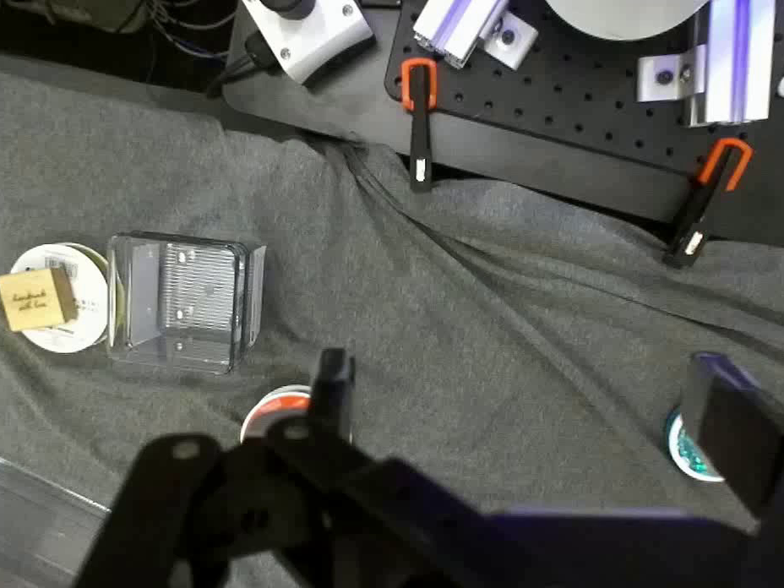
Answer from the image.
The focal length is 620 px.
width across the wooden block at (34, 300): 6 cm.
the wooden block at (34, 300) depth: 54 cm.
